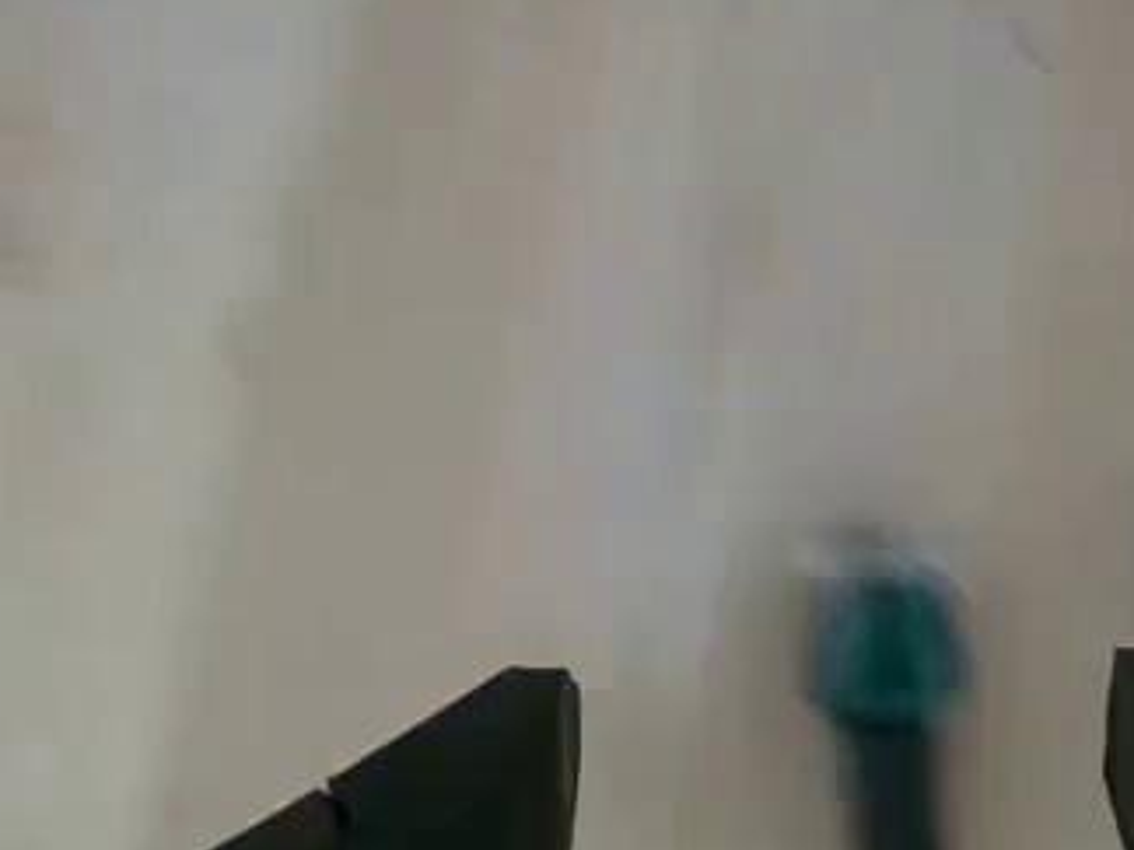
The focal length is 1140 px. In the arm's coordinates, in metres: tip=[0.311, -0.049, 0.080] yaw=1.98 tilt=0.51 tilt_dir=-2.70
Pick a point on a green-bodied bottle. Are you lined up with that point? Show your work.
Green-bodied bottle: pixel (887, 704)
Spot straight below the gripper: (801, 683)
Offset right in the image ≈ 0.014 m
Offset up in the image ≈ -0.004 m
Image right, in the arm's axes = (cos(yaw), sin(yaw)) = (cos(1.98), sin(1.98)) = (-0.398, 0.917)
Image up, in the arm's axes = (-sin(yaw), cos(yaw)) = (-0.917, -0.398)
Move = offset right · image right + offset up · image up = 0.014 · (-0.398, 0.917) + (-0.004) · (-0.917, -0.398) = (-0.002, 0.014) m
Goal = tip + move = (0.311, -0.049) + (-0.002, 0.014) = (0.309, -0.035) m
Length of the move = √((-0.002)² + 0.014²) = 0.014 m
Lined up (within 0.02 m)? 0.014 < 0.02, so yes
